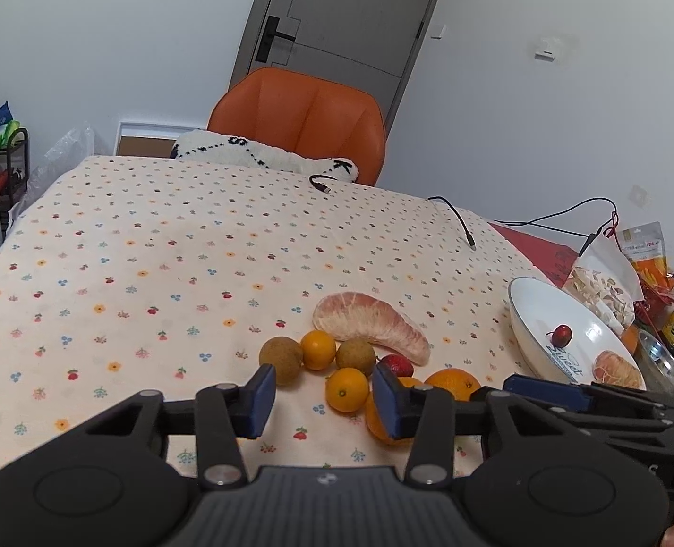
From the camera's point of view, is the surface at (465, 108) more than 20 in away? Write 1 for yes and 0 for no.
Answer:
1
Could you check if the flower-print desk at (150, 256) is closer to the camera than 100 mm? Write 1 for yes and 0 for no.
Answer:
0
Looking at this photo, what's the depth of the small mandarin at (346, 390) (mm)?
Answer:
179 mm
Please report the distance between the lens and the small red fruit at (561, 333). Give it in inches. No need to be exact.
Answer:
12 in
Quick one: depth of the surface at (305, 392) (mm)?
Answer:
193 mm
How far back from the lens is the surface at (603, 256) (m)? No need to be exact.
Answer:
0.44 m
